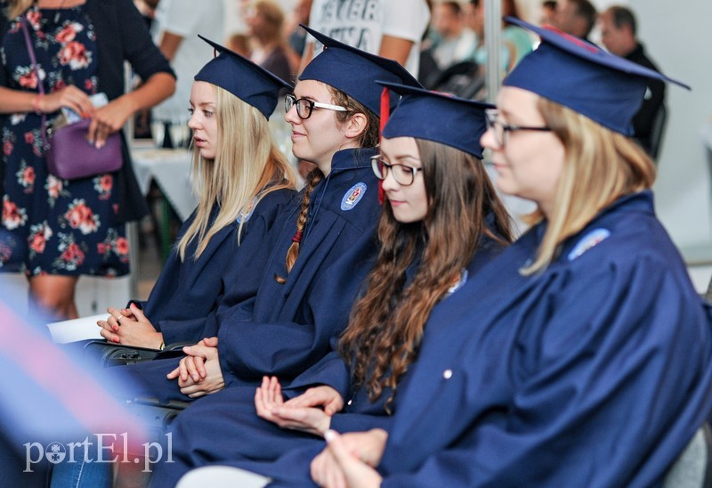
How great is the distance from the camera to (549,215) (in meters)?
1.79

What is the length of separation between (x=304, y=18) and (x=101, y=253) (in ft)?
13.3

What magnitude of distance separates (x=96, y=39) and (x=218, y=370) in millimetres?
1781

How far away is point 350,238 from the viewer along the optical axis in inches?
99.0

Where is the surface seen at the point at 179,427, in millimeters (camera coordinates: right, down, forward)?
(-383, 397, 2119)

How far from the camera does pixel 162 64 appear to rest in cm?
392

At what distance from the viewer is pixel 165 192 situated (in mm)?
5266

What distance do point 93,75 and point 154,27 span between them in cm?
296

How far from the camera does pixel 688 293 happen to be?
1622mm

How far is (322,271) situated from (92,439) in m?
0.70

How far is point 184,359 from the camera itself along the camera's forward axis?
254 centimetres

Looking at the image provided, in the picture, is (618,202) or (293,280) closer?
(618,202)

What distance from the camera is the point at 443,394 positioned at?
5.76 feet

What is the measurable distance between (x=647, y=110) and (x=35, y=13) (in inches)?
142

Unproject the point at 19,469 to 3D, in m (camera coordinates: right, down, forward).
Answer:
(-0.80, 0.54, 2.33)

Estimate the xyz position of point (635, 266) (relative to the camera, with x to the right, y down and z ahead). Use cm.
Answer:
(46, 4, 161)

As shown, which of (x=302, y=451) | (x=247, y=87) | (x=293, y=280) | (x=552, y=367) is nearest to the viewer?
(x=552, y=367)

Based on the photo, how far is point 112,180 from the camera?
3.85 metres

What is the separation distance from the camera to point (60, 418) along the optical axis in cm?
231

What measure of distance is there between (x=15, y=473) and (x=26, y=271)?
5.22 ft

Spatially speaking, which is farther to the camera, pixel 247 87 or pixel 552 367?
pixel 247 87

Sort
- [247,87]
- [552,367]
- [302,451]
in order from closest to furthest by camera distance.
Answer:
[552,367] < [302,451] < [247,87]
